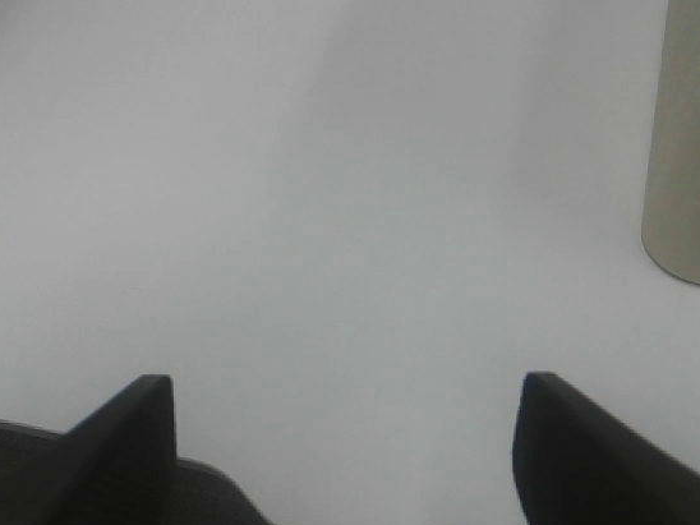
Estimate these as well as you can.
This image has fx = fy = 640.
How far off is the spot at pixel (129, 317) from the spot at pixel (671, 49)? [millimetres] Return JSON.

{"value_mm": 401}

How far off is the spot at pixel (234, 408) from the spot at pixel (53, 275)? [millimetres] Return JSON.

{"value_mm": 142}

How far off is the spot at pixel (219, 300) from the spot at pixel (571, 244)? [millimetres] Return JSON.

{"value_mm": 213}

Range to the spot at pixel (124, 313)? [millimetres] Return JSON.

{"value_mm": 366}

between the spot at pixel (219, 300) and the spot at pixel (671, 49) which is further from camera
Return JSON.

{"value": "spot at pixel (671, 49)"}

